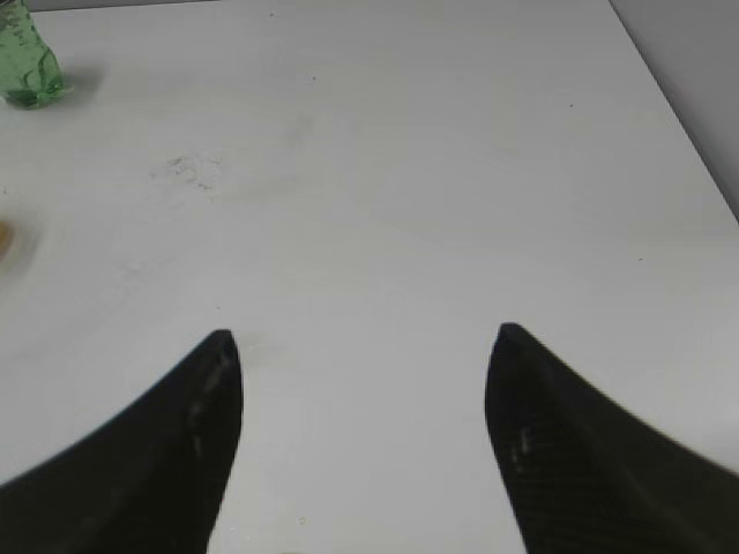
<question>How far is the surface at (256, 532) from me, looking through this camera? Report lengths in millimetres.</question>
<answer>308 millimetres</answer>
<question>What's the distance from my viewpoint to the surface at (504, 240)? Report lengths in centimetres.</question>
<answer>42.2 centimetres</answer>
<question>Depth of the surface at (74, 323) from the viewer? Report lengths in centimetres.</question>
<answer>38.8 centimetres</answer>
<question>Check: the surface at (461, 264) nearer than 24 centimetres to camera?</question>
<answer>Nope</answer>
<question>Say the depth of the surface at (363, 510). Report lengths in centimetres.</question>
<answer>31.3 centimetres</answer>
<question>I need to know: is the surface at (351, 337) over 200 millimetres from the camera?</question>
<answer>Yep</answer>
